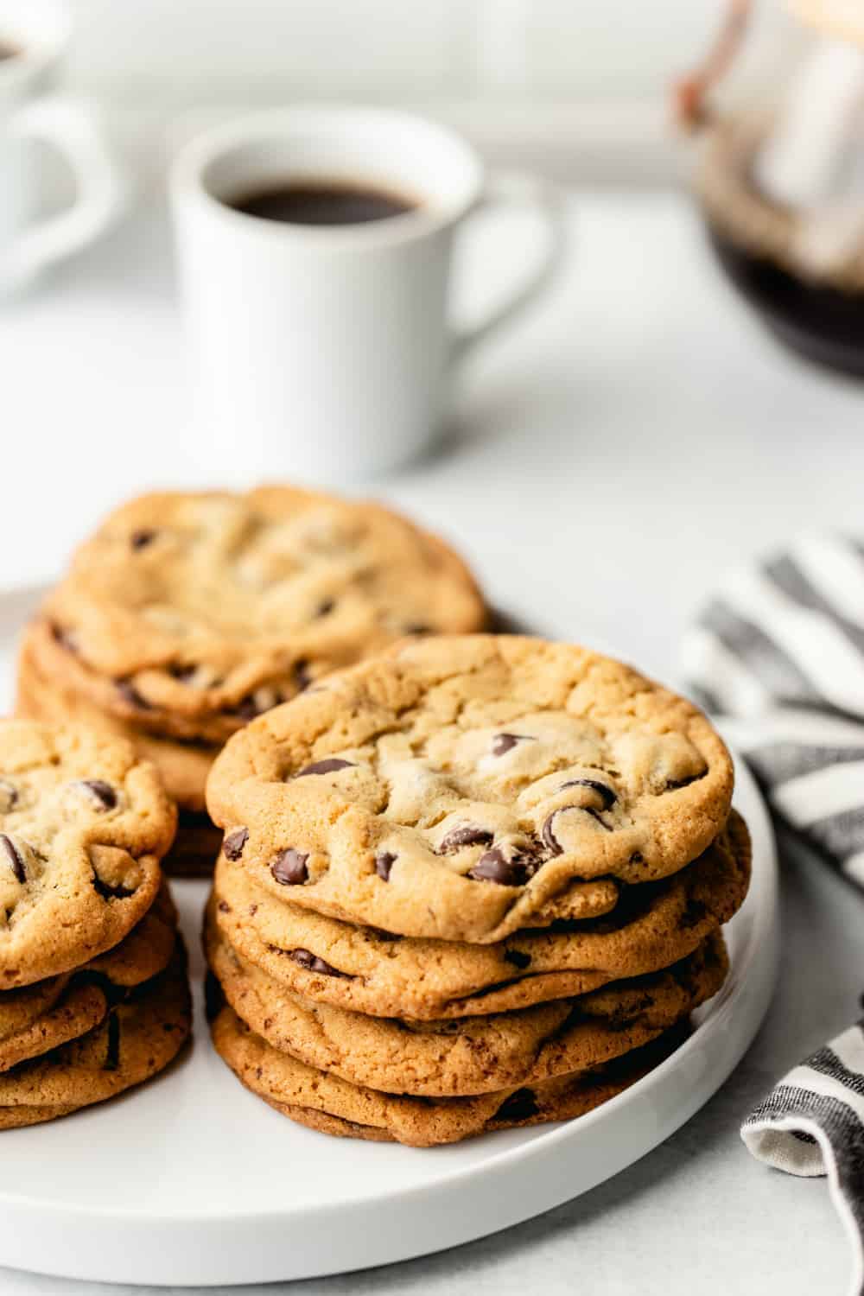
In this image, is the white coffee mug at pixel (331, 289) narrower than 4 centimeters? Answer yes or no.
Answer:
no
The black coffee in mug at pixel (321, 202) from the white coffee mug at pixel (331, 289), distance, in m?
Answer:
0.048 meters
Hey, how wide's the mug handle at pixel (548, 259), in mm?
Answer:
28 millimeters
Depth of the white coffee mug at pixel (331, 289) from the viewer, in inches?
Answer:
25.2 inches
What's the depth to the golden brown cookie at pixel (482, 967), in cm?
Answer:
46.0 centimeters
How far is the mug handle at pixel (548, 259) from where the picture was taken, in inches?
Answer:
27.7 inches
